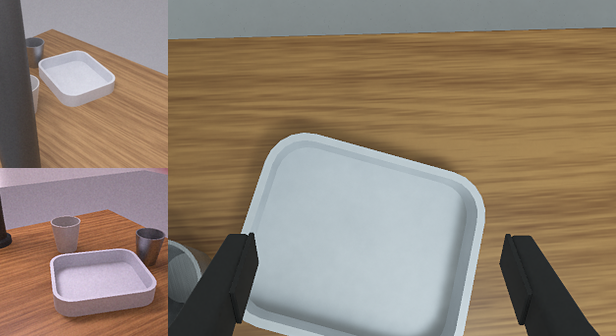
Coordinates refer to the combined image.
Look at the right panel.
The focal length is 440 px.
Shift the hand to face the tray seen at [363, 248]: how much over and up or down? Answer in mm.
=> left by 12 millimeters / down by 223 millimeters
How far should I advance the hand so its fingertips are level with the tray seen at [363, 248]? Answer in mm.
=> about 215 millimeters
